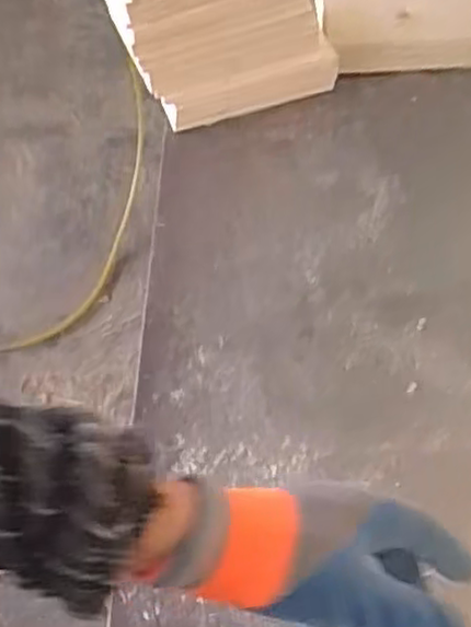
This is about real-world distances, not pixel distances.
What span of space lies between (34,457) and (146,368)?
32.4cm

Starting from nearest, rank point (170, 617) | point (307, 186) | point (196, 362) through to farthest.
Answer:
1. point (170, 617)
2. point (196, 362)
3. point (307, 186)

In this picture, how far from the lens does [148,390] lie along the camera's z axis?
2.159 ft

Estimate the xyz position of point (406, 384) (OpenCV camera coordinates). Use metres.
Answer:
(0.142, 0.060, 0.646)

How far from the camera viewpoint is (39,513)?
1.083 ft

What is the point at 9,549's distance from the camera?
0.34 metres

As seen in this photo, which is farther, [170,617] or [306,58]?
[306,58]

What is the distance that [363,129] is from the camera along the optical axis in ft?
2.82

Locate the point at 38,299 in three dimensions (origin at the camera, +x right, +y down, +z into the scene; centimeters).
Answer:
(-42.0, -2.8, 167.2)

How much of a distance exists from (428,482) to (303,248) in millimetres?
258

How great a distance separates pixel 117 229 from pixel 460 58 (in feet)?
3.46

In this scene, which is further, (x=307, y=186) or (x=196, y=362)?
(x=307, y=186)

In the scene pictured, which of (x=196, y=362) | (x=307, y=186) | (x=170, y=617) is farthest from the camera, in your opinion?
(x=307, y=186)

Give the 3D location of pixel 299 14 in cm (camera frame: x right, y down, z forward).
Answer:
(6.3, -29.5, 80.2)

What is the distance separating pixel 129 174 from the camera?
1942 mm

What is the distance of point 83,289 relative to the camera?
5.561 feet

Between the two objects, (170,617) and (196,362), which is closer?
(170,617)

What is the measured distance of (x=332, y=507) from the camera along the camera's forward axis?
1.231ft

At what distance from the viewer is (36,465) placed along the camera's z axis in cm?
33.5

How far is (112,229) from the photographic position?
183.0cm

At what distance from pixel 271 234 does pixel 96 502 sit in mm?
498

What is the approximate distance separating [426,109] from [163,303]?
372 millimetres

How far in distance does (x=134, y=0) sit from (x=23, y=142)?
148.1 cm
